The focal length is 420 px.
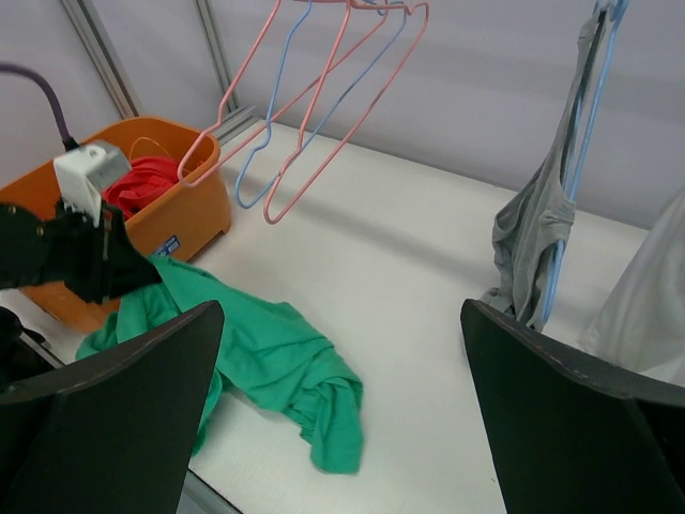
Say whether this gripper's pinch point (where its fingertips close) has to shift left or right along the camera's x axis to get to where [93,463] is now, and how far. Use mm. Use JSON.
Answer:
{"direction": "left", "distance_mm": 44}

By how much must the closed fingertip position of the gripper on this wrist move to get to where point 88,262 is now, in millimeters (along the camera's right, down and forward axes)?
(-246, -17, 252)

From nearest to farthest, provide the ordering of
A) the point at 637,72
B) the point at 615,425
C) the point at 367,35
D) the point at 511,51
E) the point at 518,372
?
the point at 615,425
the point at 518,372
the point at 637,72
the point at 511,51
the point at 367,35

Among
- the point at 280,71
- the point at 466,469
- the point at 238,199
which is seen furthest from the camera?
the point at 280,71

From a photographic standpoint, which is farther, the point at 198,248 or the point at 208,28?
the point at 208,28

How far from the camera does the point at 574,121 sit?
41.1cm

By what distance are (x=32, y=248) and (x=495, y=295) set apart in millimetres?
541

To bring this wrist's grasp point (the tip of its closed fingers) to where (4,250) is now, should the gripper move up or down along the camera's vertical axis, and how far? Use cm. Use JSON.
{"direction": "up", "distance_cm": 2.7}

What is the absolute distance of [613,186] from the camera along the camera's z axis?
73.3 centimetres

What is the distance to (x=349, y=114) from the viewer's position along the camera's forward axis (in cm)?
95.2

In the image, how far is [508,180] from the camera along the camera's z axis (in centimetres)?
83.8

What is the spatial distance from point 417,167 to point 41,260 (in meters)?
0.716

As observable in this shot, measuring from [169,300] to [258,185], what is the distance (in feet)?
1.472

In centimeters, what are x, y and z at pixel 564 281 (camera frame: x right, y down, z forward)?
(35.5, 3.0, 66.5)

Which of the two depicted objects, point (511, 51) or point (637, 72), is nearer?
point (637, 72)

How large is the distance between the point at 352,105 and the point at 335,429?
0.698 meters

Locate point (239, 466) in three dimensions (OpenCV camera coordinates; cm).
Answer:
(-12.9, 25.3, 51.5)

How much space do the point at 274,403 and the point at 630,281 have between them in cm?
45.3

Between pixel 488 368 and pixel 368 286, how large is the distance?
565 mm

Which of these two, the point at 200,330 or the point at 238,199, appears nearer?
the point at 200,330

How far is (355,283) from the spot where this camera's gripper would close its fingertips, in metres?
0.549

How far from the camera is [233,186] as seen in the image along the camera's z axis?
2.970ft

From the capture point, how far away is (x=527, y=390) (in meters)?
0.098

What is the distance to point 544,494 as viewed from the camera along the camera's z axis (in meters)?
0.091

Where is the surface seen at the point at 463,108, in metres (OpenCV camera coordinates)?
(0.229, -0.293, 0.791)

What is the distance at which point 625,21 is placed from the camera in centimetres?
57.5

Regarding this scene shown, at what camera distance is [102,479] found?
0.257 ft
